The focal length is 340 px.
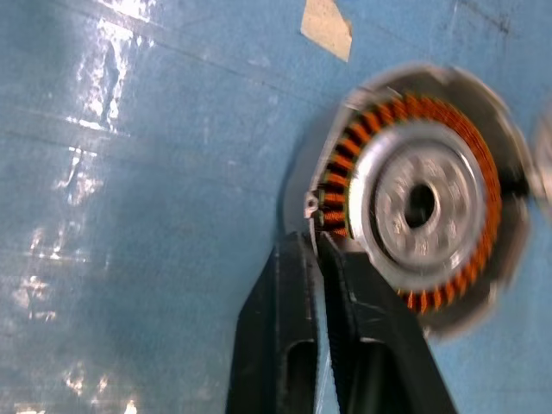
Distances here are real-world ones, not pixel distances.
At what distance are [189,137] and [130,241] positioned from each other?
0.127 ft

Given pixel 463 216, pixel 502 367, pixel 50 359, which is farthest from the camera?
pixel 502 367

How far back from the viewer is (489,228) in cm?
12.7

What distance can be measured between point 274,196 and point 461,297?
0.08m

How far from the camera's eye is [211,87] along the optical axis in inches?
4.60

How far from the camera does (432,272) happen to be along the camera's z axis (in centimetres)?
11.7

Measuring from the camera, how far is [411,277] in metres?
0.11

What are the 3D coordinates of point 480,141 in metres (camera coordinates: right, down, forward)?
(0.078, -0.027, 0.125)

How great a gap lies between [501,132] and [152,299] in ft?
0.48

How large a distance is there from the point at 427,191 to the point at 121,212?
0.10 metres

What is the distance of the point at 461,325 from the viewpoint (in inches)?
4.88

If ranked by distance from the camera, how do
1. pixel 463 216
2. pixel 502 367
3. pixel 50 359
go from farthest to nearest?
1. pixel 502 367
2. pixel 463 216
3. pixel 50 359

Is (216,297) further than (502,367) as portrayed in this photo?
No

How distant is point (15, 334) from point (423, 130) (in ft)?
0.46

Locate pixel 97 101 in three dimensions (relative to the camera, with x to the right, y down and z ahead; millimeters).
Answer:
(-53, -33, 101)

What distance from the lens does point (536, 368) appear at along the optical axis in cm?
21.0

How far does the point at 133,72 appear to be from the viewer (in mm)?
105

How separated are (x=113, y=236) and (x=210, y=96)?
2.24 inches

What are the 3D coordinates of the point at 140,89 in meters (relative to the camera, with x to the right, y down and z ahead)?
(-0.042, -0.039, 0.106)

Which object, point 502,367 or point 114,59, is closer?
point 114,59

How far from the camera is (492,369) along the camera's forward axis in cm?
19.0

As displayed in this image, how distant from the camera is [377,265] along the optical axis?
11.0cm
